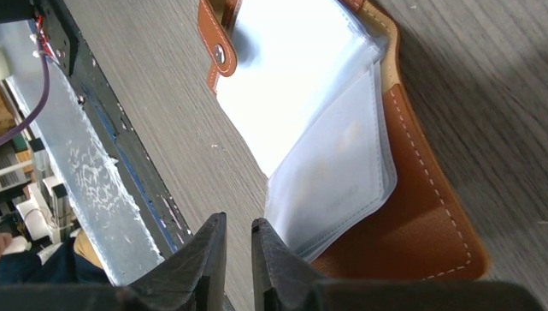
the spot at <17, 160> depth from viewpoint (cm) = 331.2
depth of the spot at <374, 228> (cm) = 12.1
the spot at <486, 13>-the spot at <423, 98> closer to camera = spot at <486, 13>
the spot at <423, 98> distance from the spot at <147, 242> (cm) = 39.6
